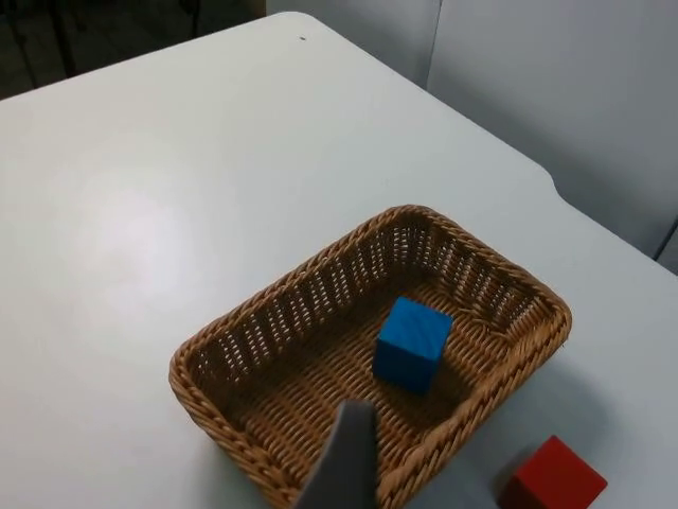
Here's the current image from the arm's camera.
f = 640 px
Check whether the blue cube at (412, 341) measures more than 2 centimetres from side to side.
yes
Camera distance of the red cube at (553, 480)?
45.4 centimetres
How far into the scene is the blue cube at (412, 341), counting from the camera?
50.9 centimetres
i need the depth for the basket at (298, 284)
54.4 centimetres
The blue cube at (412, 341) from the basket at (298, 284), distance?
10.8 centimetres
